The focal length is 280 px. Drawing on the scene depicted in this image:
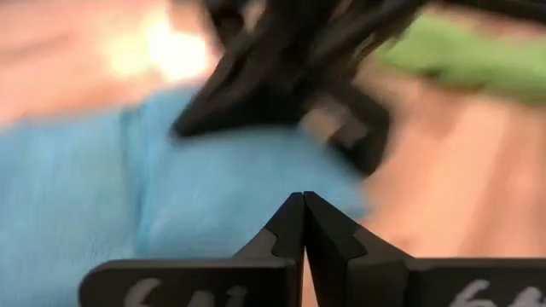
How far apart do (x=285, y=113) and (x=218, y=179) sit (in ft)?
0.205

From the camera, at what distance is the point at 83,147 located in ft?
0.586

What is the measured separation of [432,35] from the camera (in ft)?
1.046

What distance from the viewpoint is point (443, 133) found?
209mm

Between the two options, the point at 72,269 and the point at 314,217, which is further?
the point at 72,269

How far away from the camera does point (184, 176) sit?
0.163 m

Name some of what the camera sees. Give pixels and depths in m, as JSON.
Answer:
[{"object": "blue cloth", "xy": [101, 188], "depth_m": 0.157}]

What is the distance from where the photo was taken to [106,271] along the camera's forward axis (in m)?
0.035

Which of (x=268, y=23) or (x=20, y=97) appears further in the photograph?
(x=20, y=97)

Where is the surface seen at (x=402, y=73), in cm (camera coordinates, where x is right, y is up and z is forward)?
(12.7, 8.2, 27.4)

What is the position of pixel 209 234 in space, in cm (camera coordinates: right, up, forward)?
(-3.3, -3.9, 13.7)

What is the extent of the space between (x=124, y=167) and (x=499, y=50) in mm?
367

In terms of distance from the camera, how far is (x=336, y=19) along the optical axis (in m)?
0.162

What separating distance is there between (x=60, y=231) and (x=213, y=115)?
3.94 inches

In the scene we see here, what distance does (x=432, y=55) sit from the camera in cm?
28.5

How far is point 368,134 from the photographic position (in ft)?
0.471

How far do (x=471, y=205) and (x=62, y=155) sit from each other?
0.251 metres

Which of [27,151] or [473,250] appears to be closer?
[473,250]
